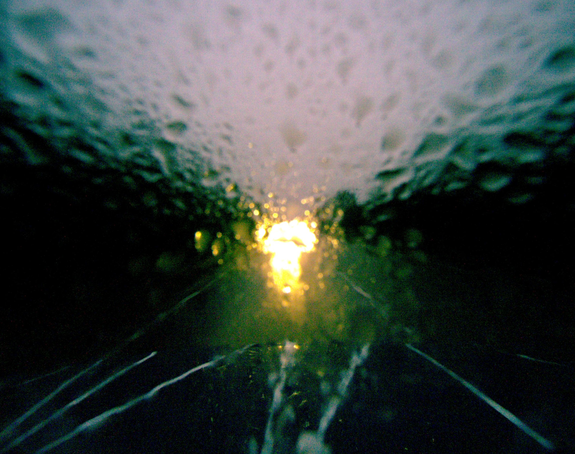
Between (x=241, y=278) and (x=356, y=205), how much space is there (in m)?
35.0

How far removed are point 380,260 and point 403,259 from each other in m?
1.23

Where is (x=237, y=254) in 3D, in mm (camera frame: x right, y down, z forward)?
(-3053, 1690, 13886)

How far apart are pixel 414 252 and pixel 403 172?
41.0 ft

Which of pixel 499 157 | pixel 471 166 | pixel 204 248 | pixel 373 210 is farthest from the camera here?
pixel 373 210

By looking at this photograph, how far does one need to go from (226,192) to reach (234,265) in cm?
5830

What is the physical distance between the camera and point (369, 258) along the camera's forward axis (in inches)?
430

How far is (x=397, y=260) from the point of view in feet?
33.7

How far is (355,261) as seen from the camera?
10.5m

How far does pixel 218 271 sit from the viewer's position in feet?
29.9

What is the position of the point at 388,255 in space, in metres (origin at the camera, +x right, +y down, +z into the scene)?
(5.34, 1.52, 12.03)

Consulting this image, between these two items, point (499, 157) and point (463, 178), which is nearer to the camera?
point (499, 157)

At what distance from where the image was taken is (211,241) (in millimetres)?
21906

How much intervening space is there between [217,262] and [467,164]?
17.4 m

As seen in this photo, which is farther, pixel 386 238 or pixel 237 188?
pixel 237 188

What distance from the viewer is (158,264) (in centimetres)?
1266

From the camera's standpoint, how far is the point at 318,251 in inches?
598

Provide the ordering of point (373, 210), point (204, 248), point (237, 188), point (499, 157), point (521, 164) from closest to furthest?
1. point (521, 164)
2. point (499, 157)
3. point (204, 248)
4. point (373, 210)
5. point (237, 188)

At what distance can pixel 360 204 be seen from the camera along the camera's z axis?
38.9m

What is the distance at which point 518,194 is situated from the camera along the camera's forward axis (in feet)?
36.1

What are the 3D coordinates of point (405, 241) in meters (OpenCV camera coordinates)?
(9.07, 1.16, 17.51)

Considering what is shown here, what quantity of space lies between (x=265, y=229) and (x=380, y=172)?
34808 mm

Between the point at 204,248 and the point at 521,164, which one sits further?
the point at 204,248
